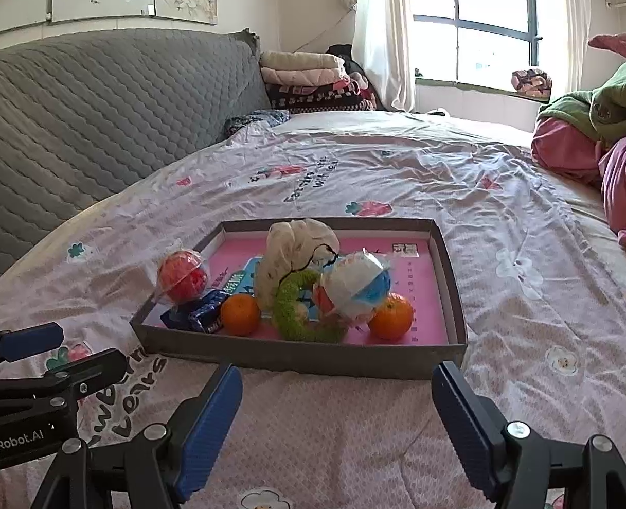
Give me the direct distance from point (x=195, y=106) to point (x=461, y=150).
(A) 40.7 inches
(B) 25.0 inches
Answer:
A
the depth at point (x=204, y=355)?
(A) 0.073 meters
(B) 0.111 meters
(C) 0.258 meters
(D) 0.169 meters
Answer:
C
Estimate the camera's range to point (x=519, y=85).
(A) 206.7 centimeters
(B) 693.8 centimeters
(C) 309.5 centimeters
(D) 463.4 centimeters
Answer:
A
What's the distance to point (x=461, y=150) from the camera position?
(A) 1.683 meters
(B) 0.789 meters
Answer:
B
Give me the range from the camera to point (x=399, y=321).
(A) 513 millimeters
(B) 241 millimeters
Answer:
B
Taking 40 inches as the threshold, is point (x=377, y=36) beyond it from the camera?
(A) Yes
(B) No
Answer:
A
